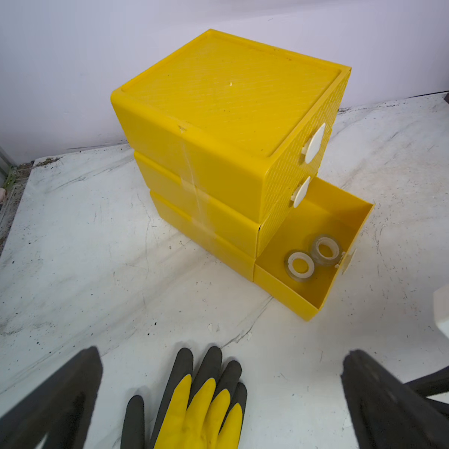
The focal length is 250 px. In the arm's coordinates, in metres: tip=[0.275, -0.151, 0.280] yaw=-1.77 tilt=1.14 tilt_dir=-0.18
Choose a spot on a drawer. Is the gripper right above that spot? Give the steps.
Drawer: pixel (229, 113)
Where the gripper would land: (233, 412)
Gap right in the image ≈ 0.004 m
Gap up in the image ≈ 0.217 m
Image right, in the arm's axes = (cos(yaw), sin(yaw)) = (cos(-1.77), sin(-1.77)) = (-0.198, -0.980)
Image up, in the arm's axes = (-sin(yaw), cos(yaw)) = (0.980, -0.198)
Move = gap right · image right + gap up · image up = 0.004 · (-0.198, -0.980) + 0.217 · (0.980, -0.198) = (0.212, -0.047) m
New position = tip + move = (0.275, -0.151) + (0.212, -0.047) = (0.487, -0.198) m
Distance to move = √(0.212² + (-0.047)²) = 0.217 m
Lined up (within 0.02 m)? 0.217 ≥ 0.02, so no
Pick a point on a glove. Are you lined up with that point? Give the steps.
Glove: pixel (199, 420)
Where the gripper would land: (233, 412)
Gap right in the image ≈ -0.037 m
Gap up in the image ≈ -0.007 m
Image right, in the arm's axes = (cos(yaw), sin(yaw)) = (cos(-1.77), sin(-1.77)) = (-0.198, -0.980)
Image up, in the arm's axes = (-sin(yaw), cos(yaw)) = (0.980, -0.198)
Move = gap right · image right + gap up · image up = -0.037 · (-0.198, -0.980) + (-0.007) · (0.980, -0.198) = (0.000, 0.038) m
New position = tip + move = (0.275, -0.151) + (0.000, 0.038) = (0.275, -0.113) m
Distance to move = √(0.000² + 0.038²) = 0.038 m
Lined up (within 0.02 m)? 0.038 ≥ 0.02, so no
